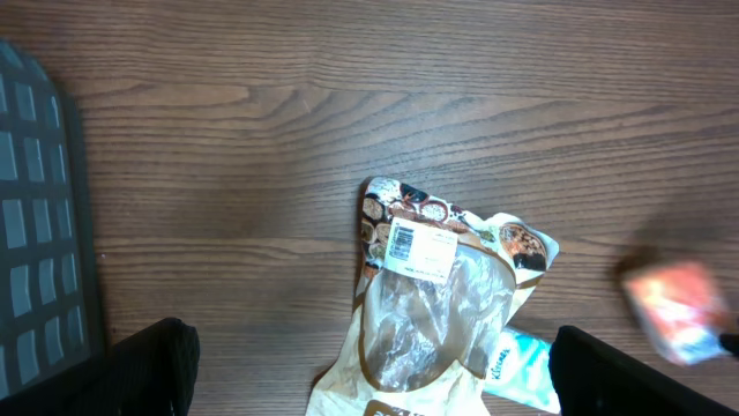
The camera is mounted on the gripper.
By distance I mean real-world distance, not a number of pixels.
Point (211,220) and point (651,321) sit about 37 cm from each other.
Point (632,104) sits 33 cm from the camera.
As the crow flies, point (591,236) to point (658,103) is 13 cm.
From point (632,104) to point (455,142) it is 17 cm.
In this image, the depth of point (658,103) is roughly 33 cm.
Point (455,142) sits 32 cm from the camera.
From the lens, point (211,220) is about 30 cm away.
